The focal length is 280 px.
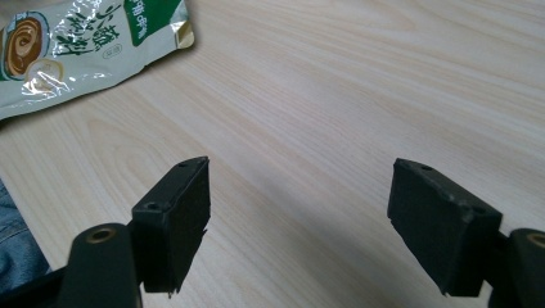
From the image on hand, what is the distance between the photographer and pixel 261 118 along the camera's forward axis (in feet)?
0.537

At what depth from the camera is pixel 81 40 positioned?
0.228m

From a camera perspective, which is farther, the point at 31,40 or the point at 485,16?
the point at 31,40

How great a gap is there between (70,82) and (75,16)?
6.9cm

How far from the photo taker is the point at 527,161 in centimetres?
12.2

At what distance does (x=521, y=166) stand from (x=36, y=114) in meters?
0.309

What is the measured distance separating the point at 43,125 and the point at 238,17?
0.549ft

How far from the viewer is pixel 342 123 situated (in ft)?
0.494

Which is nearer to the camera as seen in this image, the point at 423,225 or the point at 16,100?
the point at 423,225

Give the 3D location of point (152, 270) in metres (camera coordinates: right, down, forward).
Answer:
(-0.029, 0.028, 0.067)

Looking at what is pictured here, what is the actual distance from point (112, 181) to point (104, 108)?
6.1 cm

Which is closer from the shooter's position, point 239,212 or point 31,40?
point 239,212

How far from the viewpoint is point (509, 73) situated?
0.460 feet

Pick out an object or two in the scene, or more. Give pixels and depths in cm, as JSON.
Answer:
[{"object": "pouch", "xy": [77, 44], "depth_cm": 22.5}]

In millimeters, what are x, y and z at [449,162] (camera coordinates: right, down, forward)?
(83, 4, 130)

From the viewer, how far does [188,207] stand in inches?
2.99

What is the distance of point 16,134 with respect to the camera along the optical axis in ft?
0.694

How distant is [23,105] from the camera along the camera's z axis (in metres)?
0.208
